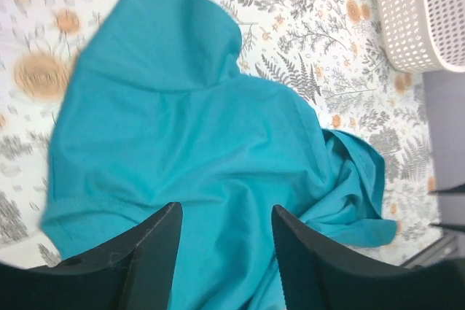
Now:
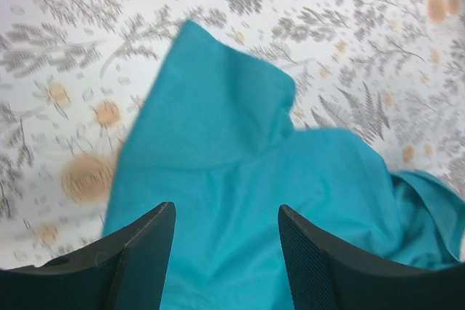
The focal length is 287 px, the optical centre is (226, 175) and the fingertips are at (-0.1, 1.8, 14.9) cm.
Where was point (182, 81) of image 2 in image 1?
[142, 10]
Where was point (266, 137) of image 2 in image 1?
[215, 73]
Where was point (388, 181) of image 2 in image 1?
[320, 132]
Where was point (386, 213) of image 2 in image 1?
[320, 158]
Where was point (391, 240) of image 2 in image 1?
[323, 182]
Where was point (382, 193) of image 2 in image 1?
[315, 142]
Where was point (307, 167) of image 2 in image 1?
[252, 111]
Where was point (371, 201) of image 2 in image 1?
[306, 147]
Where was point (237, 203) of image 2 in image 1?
[188, 128]
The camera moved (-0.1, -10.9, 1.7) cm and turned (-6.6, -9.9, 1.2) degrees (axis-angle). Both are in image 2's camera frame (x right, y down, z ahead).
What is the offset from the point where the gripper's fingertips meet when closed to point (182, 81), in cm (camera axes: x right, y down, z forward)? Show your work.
Same point in image 1: (142, 10)
Lens distortion: small
With the camera's turn undone = (142, 10) rotated by (6.6, 9.9, -1.2) degrees = (186, -29)
Parallax in y = -29 − 81 = -110 px
Pixels from centre = -29 − 175 = -204 px
Depth = (focal length × move down − pixels from centre × move ahead) / parallax = (287 × (-10.9) − (-204) × 1.7) / (-110) = (-3128.3 − (-346.8)) / (-110) = -2781.5 / (-110) = 25.3 cm
Right of the camera = (x − centre x) × depth / focal length = (182 − 226) × 25.3 / 287 = -3.9 cm
Down from the camera = (y − centre y) × depth / focal length = (81 − 175) × 25.3 / 287 = -8.3 cm
From the fingertips = (right, down, depth) − fingertips = (-3.9, -8.3, 25.3) − (-0.1, 1.8, 14.9) = (-3.8, -10.1, 10.4) cm
Between the fingers? no
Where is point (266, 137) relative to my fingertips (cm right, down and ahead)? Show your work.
Same point in image 1: (215, 73)
Lens distortion: small
With the camera's turn undone = (215, 73) rotated by (6.6, 9.9, -1.2) degrees = (263, 33)
Parallax in y = 33 − 137 = -104 px
Pixels from centre = 33 − 175 = -142 px
Depth = (focal length × move down − pixels from centre × move ahead) / parallax = (287 × (-10.9) − (-142) × 1.7) / (-104) = (-3128.3 − (-241.4)) / (-104) = -2886.9 / (-104) = 27.8 cm
Right of the camera = (x − centre x) × depth / focal length = (266 − 226) × 27.8 / 287 = 3.9 cm
Down from the camera = (y − centre y) × depth / focal length = (137 − 175) × 27.8 / 287 = -3.7 cm
From the fingertips = (right, down, depth) − fingertips = (3.9, -3.7, 27.8) − (-0.1, 1.8, 14.9) = (4.0, -5.5, 12.9) cm
Between the fingers? no
